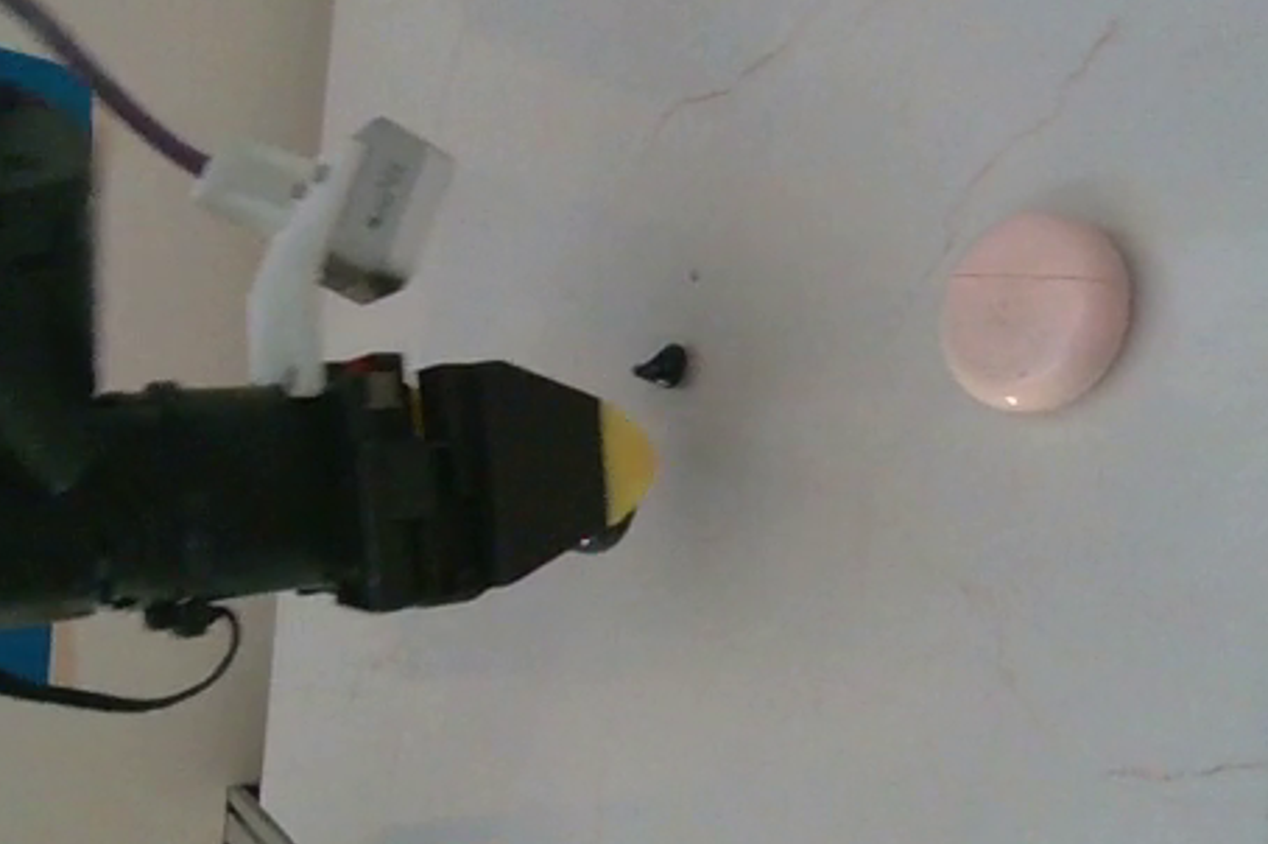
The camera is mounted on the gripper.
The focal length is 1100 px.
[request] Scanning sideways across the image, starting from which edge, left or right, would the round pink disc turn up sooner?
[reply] Right
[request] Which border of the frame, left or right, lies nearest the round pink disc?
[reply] Right
